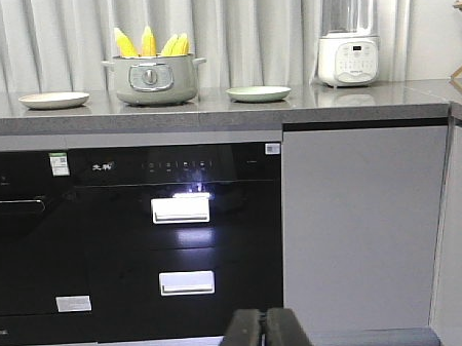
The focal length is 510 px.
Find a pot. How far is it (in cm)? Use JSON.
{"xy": [158, 80], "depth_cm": 140.5}
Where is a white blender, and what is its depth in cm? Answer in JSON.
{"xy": [348, 55], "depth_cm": 172.3}
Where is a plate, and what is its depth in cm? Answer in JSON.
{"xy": [67, 99], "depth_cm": 145.9}
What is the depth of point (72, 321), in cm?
156.7
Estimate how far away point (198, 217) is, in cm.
147.0
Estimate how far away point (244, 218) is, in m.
1.48
